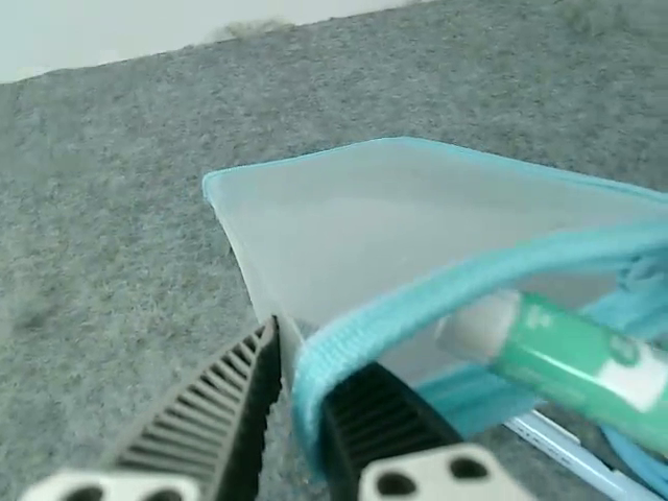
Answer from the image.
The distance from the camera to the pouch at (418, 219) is 0.218 meters.
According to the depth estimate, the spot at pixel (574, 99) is 0.277 meters from the camera.
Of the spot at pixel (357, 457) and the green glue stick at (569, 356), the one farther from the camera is the green glue stick at (569, 356).
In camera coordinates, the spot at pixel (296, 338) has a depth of 0.117 meters.
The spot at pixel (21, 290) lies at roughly 0.240 meters from the camera.
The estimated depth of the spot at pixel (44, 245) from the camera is 0.255 meters.
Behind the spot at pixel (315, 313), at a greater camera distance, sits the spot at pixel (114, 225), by 0.080 meters.
